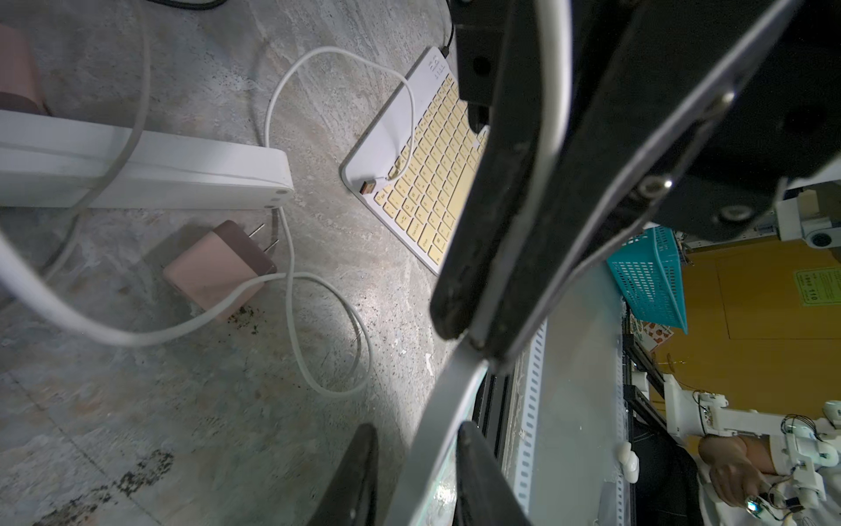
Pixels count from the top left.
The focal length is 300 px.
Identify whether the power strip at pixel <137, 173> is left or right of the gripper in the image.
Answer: left
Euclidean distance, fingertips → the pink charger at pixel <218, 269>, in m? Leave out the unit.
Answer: 0.146
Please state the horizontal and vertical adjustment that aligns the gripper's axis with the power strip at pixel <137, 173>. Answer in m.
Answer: left: 0.131; up: 0.063
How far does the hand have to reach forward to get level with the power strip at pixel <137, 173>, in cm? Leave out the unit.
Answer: 8.1
